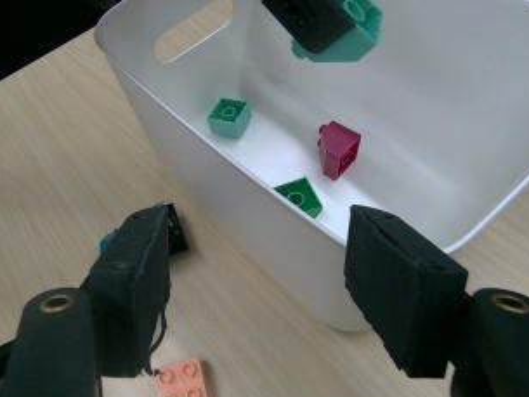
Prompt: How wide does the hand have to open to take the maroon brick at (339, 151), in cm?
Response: Roughly 3.3 cm.

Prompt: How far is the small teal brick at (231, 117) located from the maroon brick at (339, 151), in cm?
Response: Roughly 11.1 cm.

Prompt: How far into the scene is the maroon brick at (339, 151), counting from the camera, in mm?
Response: Roughly 308 mm.

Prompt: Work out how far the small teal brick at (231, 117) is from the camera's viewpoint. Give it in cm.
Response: Roughly 36.4 cm.

